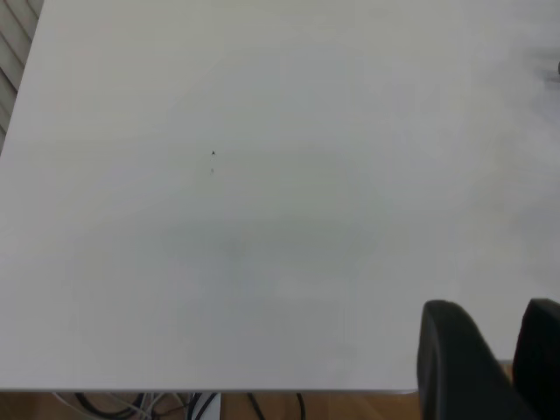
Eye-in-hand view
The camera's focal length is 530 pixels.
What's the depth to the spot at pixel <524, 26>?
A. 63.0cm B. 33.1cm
A.

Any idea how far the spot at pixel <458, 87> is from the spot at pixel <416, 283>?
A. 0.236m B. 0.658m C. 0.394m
A.

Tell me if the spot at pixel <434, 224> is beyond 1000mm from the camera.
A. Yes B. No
B.

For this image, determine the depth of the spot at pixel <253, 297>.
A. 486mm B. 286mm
A.

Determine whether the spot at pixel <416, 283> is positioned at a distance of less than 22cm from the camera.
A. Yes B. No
B.

